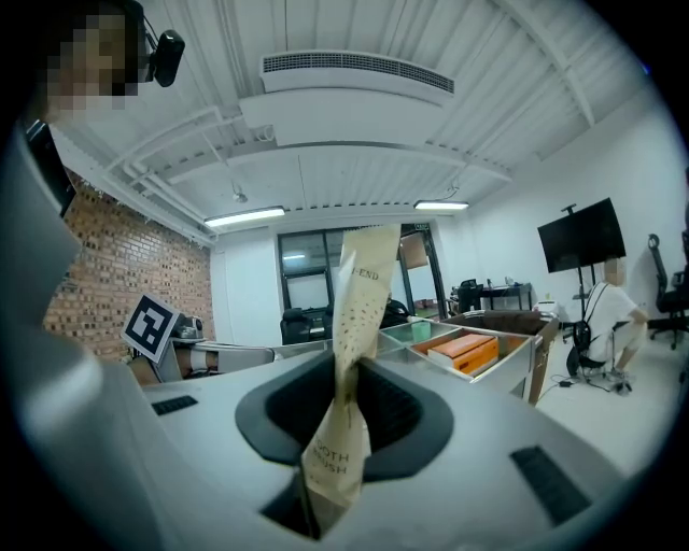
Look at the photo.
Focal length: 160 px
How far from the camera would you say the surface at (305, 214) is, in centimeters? 291
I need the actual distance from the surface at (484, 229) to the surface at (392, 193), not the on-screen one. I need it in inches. 85
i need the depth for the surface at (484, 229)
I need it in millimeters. 2721
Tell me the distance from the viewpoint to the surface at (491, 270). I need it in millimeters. 2675
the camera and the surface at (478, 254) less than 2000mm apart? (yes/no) no
